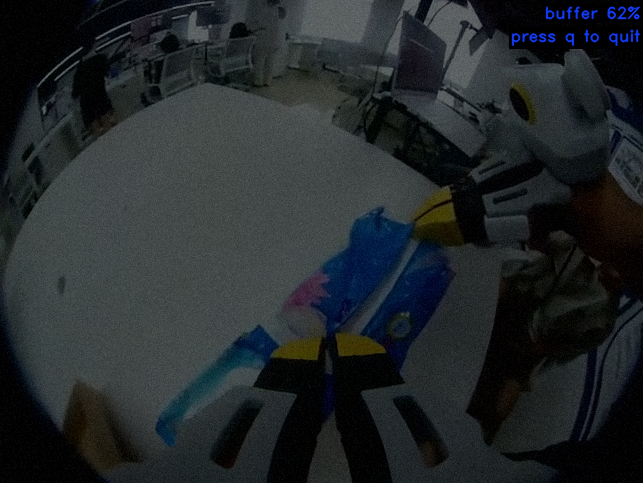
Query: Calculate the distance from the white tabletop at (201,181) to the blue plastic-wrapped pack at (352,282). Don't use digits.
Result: thirty-one centimetres
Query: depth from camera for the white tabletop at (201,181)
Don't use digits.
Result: thirty centimetres
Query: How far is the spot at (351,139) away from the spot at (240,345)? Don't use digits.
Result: forty-five centimetres
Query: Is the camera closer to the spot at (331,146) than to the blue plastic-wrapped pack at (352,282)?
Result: no
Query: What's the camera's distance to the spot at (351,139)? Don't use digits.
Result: forty-five centimetres
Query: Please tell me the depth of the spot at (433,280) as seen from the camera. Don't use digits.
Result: thirteen centimetres
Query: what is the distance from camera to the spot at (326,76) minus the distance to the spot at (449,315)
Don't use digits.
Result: two hundred ninety-eight centimetres
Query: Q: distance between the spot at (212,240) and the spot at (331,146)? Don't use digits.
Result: thirty centimetres
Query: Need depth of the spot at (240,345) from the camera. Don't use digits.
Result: sixteen centimetres
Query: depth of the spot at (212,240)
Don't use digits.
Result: twenty-five centimetres
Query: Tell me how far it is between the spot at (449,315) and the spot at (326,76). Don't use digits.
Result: four hundred forty-four centimetres
